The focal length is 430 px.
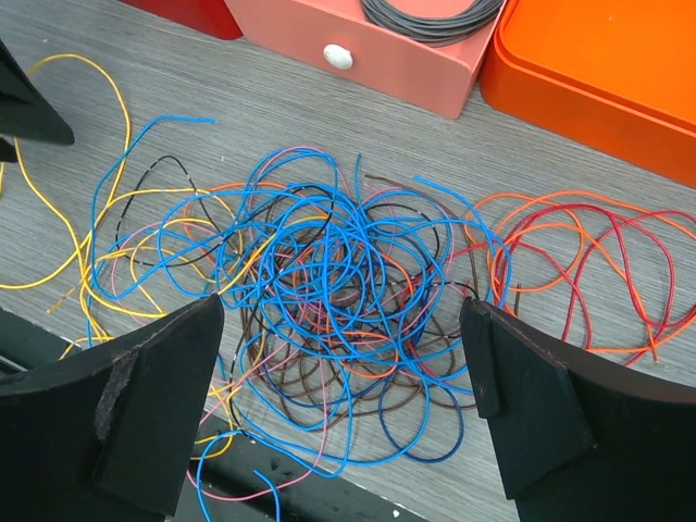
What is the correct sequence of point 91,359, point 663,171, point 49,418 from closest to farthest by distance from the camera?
point 49,418, point 91,359, point 663,171

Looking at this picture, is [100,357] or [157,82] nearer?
[100,357]

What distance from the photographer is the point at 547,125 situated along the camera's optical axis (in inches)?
11.70

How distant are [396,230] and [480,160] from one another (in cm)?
7.8

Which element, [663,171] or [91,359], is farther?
[663,171]

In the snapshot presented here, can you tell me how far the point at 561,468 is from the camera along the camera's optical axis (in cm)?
8.4

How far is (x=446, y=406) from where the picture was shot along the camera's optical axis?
0.919 feet

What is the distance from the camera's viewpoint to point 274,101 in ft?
1.084

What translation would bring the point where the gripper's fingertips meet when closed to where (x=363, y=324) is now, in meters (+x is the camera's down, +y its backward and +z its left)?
(0.026, -0.145, -0.012)

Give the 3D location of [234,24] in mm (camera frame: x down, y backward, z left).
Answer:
(-183, -327, 89)

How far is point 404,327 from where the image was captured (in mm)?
280

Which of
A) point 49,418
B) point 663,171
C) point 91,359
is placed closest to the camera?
point 49,418

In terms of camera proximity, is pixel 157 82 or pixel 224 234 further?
pixel 157 82

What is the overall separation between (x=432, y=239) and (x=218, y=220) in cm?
15.9

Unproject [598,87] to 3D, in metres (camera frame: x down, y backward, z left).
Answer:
(-0.100, -0.244, -0.144)

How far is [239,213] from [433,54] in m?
0.167

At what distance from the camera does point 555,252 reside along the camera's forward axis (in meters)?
0.289

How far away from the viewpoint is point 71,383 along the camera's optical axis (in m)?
0.072

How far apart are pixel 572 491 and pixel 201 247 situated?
0.937ft

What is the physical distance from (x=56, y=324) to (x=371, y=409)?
0.247 metres

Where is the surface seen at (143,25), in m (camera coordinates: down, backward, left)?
(-0.199, -0.356, 0.175)

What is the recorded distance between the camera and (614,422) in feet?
0.221

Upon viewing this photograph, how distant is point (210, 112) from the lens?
33.6 cm

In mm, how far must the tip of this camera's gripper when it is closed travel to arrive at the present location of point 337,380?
151

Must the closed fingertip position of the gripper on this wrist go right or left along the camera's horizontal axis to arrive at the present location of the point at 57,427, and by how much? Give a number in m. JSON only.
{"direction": "left", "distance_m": 0.044}

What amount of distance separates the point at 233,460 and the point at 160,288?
0.442 ft

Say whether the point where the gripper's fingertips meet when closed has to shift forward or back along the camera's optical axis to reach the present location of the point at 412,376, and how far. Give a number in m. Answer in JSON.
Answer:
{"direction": "forward", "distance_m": 0.132}
